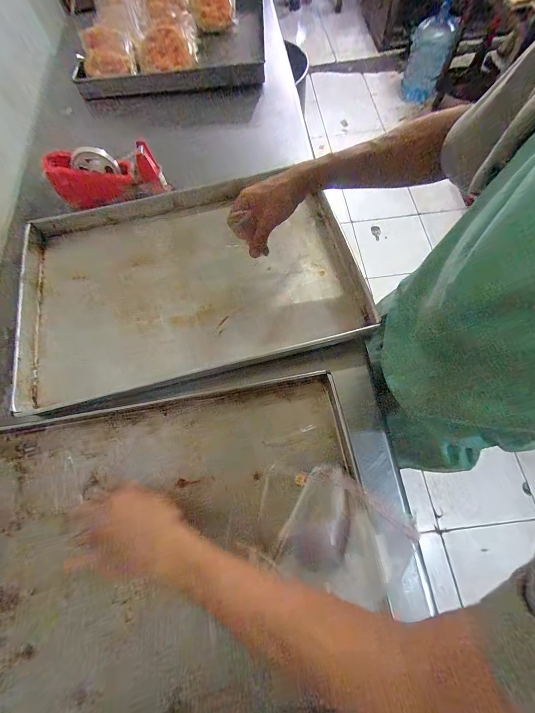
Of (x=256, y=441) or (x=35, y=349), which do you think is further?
(x=35, y=349)

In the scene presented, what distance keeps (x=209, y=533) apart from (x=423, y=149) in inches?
22.94

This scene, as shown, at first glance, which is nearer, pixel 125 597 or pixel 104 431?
pixel 125 597

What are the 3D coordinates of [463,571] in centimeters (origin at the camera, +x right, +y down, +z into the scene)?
(71.0, 77.9, 107.5)

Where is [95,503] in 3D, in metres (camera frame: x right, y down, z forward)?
(-0.243, 0.206, 0.416)

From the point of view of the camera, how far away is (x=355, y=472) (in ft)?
1.368

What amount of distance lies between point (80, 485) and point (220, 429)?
21.6cm

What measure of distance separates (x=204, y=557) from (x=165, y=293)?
432mm

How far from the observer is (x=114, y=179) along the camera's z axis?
0.581 metres

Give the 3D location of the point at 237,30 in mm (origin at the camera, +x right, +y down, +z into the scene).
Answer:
(-91, -963, 876)

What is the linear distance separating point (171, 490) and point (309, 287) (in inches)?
15.88

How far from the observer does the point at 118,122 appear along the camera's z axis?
83.6cm

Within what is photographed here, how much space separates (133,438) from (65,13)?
5.132 ft

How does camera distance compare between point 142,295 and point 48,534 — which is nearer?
point 48,534

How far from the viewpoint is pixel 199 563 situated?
0.378 m

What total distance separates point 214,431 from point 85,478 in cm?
19.8

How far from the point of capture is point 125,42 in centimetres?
73.9

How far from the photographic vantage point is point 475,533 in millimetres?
1146

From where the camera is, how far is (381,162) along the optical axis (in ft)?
1.333

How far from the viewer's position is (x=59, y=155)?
1.753ft

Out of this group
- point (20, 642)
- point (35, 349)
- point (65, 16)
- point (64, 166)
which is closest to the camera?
point (20, 642)

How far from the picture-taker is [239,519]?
40.3 cm

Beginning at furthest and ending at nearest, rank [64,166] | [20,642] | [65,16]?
[65,16]
[64,166]
[20,642]
